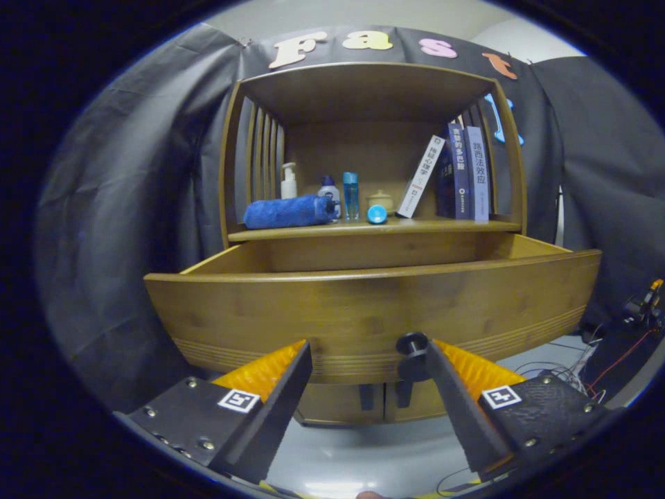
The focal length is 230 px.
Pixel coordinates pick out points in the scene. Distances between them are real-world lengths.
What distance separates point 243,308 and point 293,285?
0.048 meters

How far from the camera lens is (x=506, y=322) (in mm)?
138

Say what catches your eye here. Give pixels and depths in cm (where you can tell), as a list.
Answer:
- white pump bottle (288, 181): 60.4 cm
- countertop (449, 226): 33.3 cm
- rolled blue towel (288, 211): 41.6 cm
- small jar (380, 201)

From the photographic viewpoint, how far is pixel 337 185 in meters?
0.678

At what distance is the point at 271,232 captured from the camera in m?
0.377

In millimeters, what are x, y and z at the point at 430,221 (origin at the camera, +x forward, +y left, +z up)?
(405, -187, 64)

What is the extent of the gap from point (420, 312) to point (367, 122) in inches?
27.70

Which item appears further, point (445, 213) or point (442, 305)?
point (445, 213)

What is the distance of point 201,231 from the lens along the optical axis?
30.71 inches

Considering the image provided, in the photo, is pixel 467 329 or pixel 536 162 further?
pixel 536 162

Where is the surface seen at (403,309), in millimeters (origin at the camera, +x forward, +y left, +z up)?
(144, -47, -47)

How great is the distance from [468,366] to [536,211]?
1.029 meters

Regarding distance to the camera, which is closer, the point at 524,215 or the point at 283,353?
the point at 283,353

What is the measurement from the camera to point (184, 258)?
75.3 cm

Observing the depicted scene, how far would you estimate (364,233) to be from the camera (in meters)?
0.348

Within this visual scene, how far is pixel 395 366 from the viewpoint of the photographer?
0.503ft

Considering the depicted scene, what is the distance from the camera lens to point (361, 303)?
14.6 cm

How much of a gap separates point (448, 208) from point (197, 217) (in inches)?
33.85
